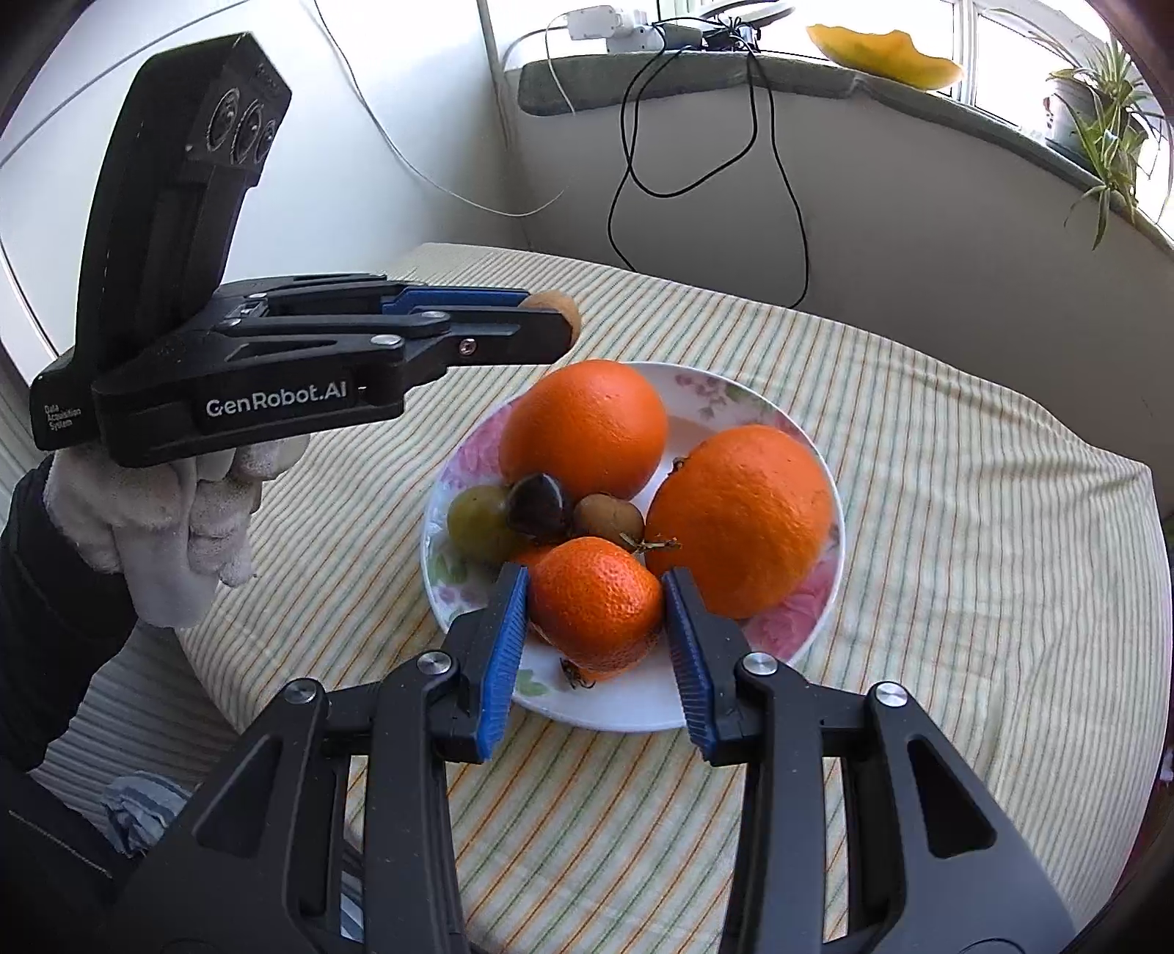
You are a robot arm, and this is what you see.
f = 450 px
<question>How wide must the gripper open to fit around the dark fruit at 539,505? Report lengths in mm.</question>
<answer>Around 25 millimeters across.</answer>
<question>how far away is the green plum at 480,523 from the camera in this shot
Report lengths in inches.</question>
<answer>Somewhere near 6.8 inches.</answer>
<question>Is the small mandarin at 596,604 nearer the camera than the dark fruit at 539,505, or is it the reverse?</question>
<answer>The small mandarin is nearer.</answer>
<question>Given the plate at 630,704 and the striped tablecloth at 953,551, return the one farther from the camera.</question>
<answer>The striped tablecloth is the more distant one.</answer>
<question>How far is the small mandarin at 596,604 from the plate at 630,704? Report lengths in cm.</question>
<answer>Somewhere around 5.6 centimeters.</answer>
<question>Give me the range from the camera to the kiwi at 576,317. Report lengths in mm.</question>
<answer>The camera is 157 millimeters from the kiwi at 576,317.</answer>
